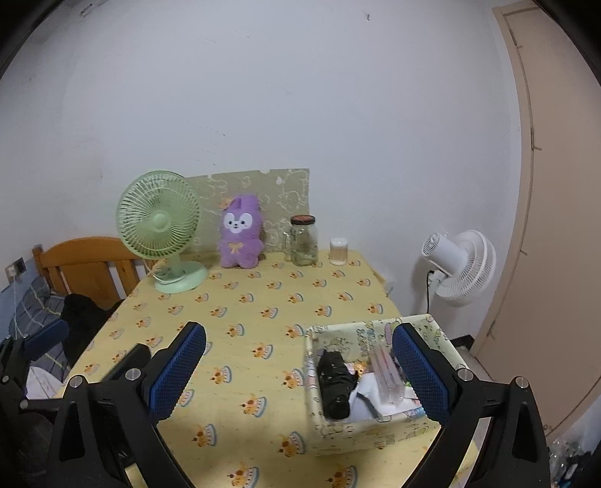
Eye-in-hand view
[request] Depth-wise, which is further back, the yellow tablecloth seen at (x=254, y=302) or the patterned fabric box seen at (x=379, y=430)?
[reply] The yellow tablecloth.
[request] From the camera, how far is point (x=367, y=406), in metres? Round it.
[reply] ~0.26 m.
[request] What's nearer the camera in this picture, the white floor fan seen at (x=456, y=266) or the green desk fan seen at (x=160, y=230)?
[reply] The green desk fan.
[request] how far is it the small cup seen at (x=338, y=251) to the black folded umbrella seen at (x=333, y=381)
(in metres) Round it.
[reply] ~0.48 m.
[request] how far away is the black folded umbrella seen at (x=333, y=381) from the camera in this shot
(in metres) Round it.
[reply] ~0.24 m.
[request] Checking: how far is the purple plush bunny seen at (x=239, y=238) from my camera right now, in metres? Round it.
[reply] ~0.67 m.
[request] Is the small cup seen at (x=338, y=251) more than 1.6 m from where the picture was taken? Answer yes or no.
[reply] No.
[request] What's the range from the camera to point (x=351, y=440), in metres? Round it.
[reply] ~0.17 m.
